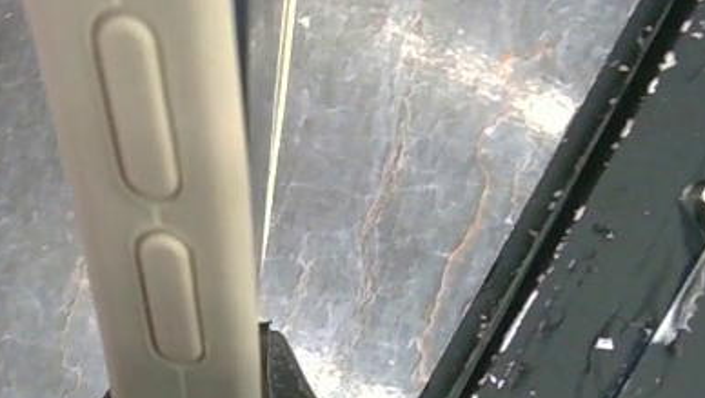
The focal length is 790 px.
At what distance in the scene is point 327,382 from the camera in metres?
0.355

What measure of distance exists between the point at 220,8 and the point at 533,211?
0.329 meters

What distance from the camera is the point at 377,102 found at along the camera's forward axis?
346 mm

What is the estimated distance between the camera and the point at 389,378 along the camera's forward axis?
361 mm

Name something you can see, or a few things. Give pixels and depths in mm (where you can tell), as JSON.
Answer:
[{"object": "dark glossy strip", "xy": [260, 80]}, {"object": "black base rail", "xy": [671, 171], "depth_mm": 379}, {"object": "beige phone case", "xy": [135, 80], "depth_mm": 52}]

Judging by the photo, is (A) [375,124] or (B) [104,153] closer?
(B) [104,153]

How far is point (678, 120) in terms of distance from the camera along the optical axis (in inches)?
14.85

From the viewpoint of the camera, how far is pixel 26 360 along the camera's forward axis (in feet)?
1.055

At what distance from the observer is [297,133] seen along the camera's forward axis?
33.9 centimetres

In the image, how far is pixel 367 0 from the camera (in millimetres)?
340

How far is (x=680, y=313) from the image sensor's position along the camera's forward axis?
0.383m

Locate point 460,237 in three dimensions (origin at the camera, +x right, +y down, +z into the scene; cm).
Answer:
(4.6, 1.7, 36.1)

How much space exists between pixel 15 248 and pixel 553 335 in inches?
9.59

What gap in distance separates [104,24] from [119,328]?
0.025 m

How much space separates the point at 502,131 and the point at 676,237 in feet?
0.313

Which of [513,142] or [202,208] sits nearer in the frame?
[202,208]

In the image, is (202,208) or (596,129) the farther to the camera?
(596,129)

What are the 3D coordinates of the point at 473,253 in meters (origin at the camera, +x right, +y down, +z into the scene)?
(0.052, 0.025, 0.363)
